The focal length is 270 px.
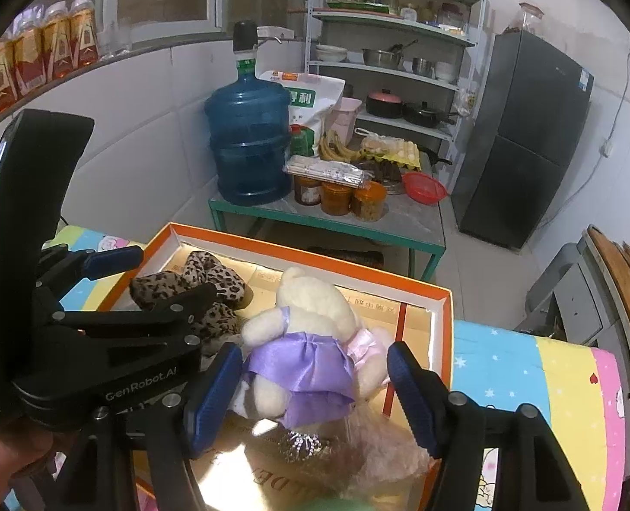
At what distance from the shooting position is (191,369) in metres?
0.10

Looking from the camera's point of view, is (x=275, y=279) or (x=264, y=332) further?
(x=275, y=279)

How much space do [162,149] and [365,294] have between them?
0.64m

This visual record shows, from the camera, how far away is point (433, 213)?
85.0 centimetres

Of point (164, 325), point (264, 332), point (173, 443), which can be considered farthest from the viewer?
point (264, 332)

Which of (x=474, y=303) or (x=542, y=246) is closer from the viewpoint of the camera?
(x=474, y=303)

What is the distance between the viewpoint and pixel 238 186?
81.2cm

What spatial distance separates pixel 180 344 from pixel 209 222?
889 millimetres

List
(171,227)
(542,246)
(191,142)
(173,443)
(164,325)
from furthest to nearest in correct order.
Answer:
(542,246) → (191,142) → (171,227) → (164,325) → (173,443)

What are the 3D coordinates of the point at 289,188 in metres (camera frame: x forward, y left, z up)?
(0.871, 0.086, 0.227)

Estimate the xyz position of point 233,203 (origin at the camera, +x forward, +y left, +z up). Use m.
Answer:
(0.853, 0.271, 0.179)

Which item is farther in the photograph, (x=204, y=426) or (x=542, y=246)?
(x=542, y=246)

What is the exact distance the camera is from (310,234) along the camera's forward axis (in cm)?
144.4

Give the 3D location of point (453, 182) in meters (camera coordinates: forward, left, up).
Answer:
(1.857, -1.097, 0.599)

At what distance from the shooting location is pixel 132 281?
150 mm

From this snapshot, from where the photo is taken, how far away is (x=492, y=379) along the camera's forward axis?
0.18 m

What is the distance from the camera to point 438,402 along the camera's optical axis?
0.226 ft

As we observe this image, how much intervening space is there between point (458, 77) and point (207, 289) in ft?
6.59

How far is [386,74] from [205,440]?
6.609 feet

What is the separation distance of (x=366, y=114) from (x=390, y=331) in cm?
167.6

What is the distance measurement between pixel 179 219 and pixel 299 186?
386mm

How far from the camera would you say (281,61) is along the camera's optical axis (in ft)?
3.50

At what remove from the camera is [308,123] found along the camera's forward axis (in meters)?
0.99
